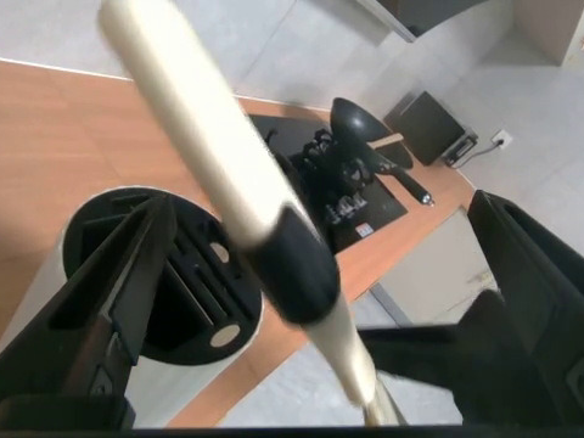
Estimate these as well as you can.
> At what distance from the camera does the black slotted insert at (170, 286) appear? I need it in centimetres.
25 centimetres
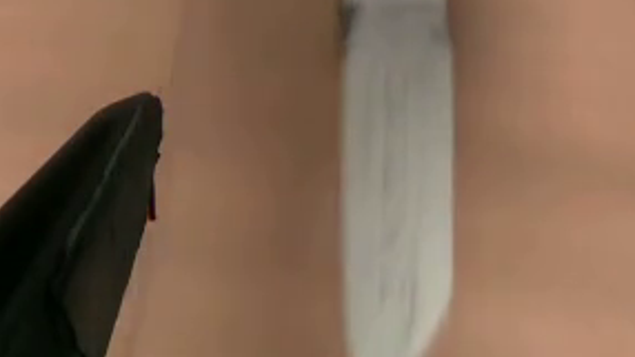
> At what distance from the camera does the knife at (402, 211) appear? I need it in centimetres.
28 centimetres
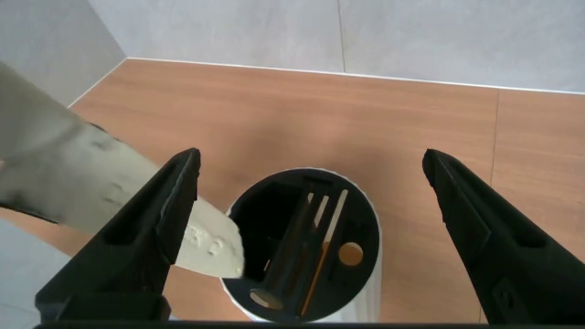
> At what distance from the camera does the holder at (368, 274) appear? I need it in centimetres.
24 centimetres
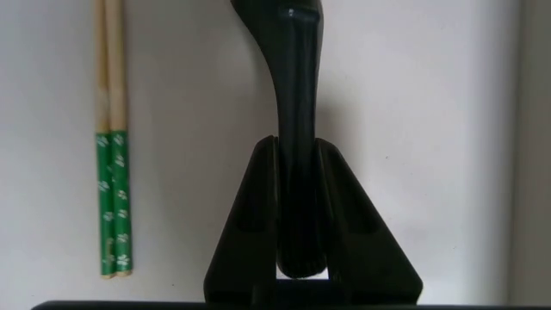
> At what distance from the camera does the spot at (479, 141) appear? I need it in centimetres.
16 centimetres
